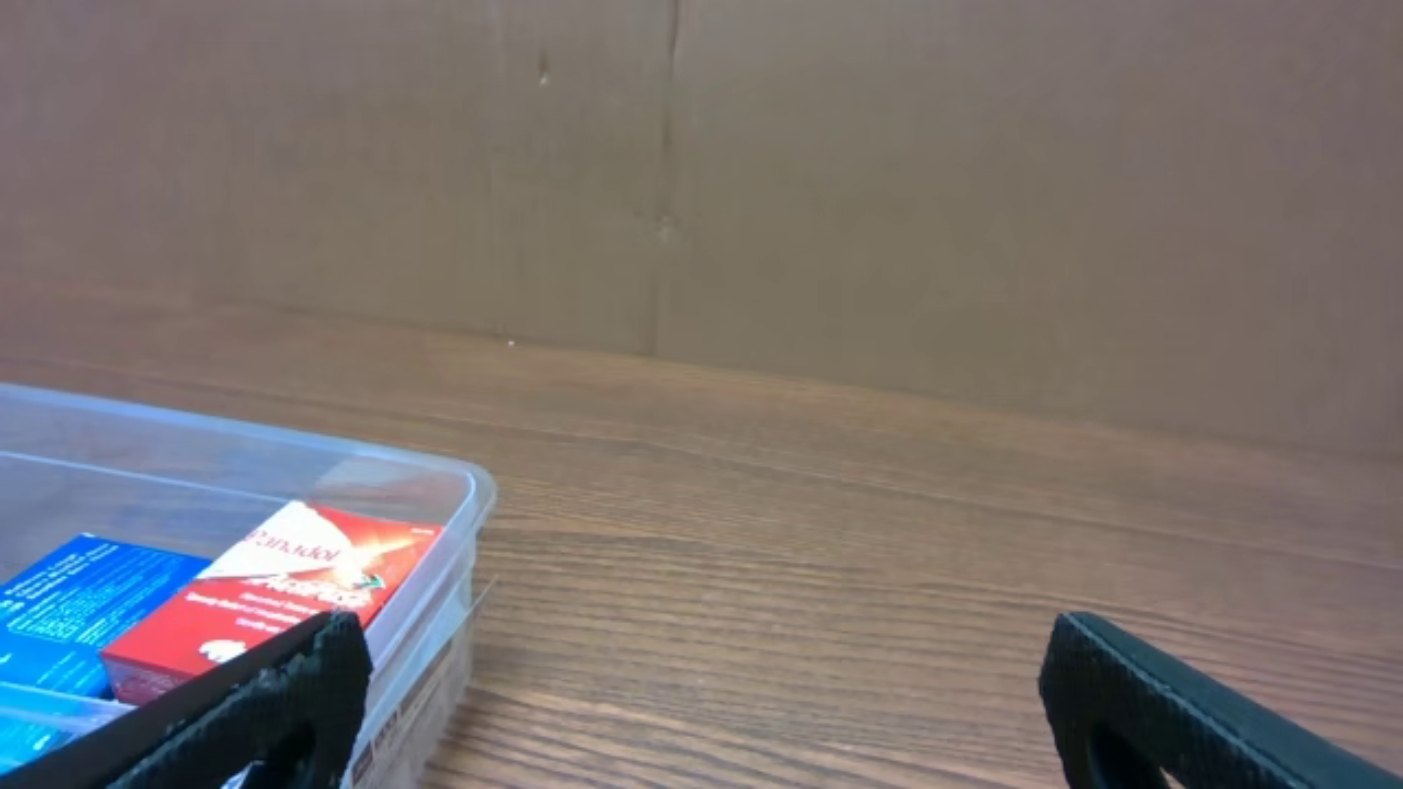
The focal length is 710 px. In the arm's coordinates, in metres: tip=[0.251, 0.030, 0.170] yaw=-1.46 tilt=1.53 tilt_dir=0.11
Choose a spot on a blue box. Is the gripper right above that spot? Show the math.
Blue box: pixel (84, 592)
Spot straight below the gripper: below the image
Offset right in the image ≈ -0.238 m
Offset up in the image ≈ 0.148 m
Image right, in the arm's axes = (cos(yaw), sin(yaw)) = (cos(-1.46), sin(-1.46)) = (0.111, -0.994)
Image up, in the arm's axes = (-sin(yaw), cos(yaw)) = (0.994, 0.111)
Move = offset right × image right + offset up × image up = -0.238 × (0.111, -0.994) + 0.148 × (0.994, 0.111) = (0.121, 0.253) m
Target = tip + move = (0.251, 0.030) + (0.121, 0.253) = (0.372, 0.283) m
Length of the move = √(0.121² + 0.253²) = 0.280 m
Lined up (within 0.02 m)? 0.280 ≥ 0.02, so no
